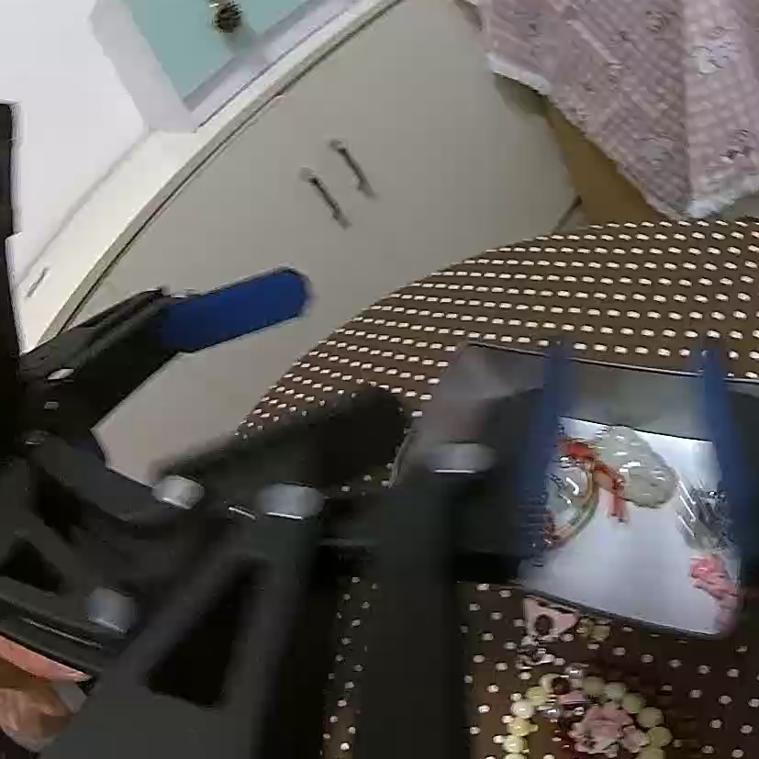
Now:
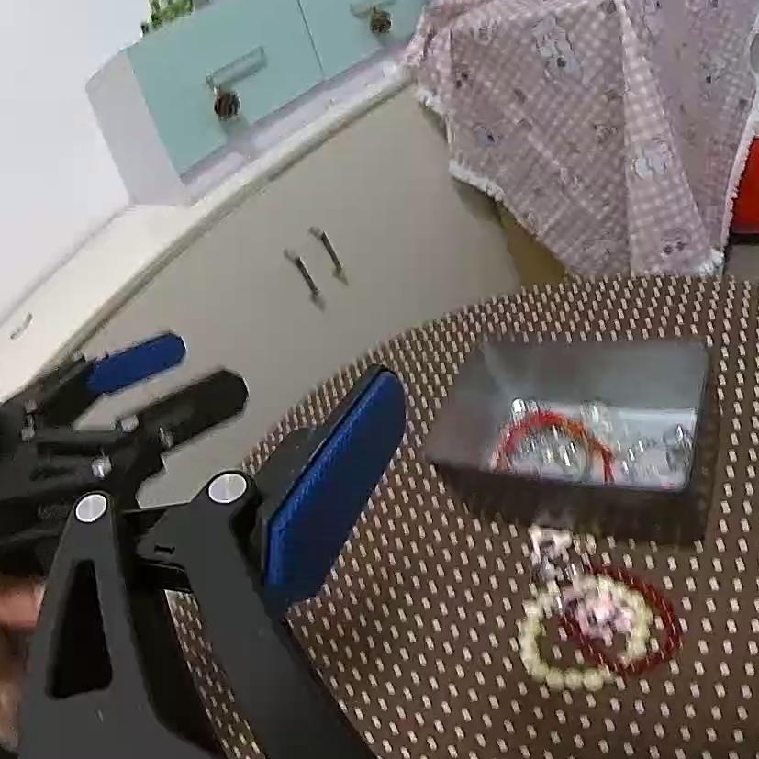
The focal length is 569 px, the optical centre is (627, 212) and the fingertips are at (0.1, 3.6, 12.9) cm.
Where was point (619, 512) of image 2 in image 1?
[637, 626]
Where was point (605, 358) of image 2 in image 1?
[614, 376]
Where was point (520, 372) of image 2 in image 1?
[514, 380]
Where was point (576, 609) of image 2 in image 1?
[574, 726]
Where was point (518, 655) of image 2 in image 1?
[501, 755]
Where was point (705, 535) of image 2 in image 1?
[747, 642]
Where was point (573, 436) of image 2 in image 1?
[572, 457]
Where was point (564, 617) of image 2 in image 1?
[559, 728]
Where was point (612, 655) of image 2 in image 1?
out of view
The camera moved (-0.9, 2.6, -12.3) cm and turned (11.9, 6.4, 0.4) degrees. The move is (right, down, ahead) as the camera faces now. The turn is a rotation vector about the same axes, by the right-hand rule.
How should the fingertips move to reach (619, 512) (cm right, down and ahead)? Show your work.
In image 1: (637, 626)
Lens distortion: too large to triangulate
Depth by eye ≈ 24.8 cm
Right of the camera ≈ -0.4 cm
Down from the camera ≈ 14.5 cm
From the fingertips = (right, down, depth) - fingertips = (-0.4, 14.5, 24.8) - (0.1, 3.6, 12.9) = (-0.5, 10.9, 11.9) cm
Between the fingers? no
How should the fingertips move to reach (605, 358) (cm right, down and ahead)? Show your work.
In image 1: (614, 376)
Lens distortion: small
With the camera's turn undone = (614, 376) rotated by (-11.9, -6.4, -0.4) degrees = (547, 517)
Parallax in y = 517 - 358 = 159 px
Pixels from centre = 517 - 212 = 305 px
Depth = (focal length × move down - pixels from centre × move ahead) / parallax = (569 × 2.6 - 305 × (-12.3)) / 159 = (1479.4 - (-3751.5)) / 159 = 5230.9 / 159 = 32.9 cm
Right of the camera ≈ -1.3 cm
Down from the camera ≈ 8.6 cm
From the fingertips = (right, down, depth) - fingertips = (-1.3, 8.6, 32.9) - (0.1, 3.6, 12.9) = (-1.4, 5.0, 20.0) cm
Between the fingers? no
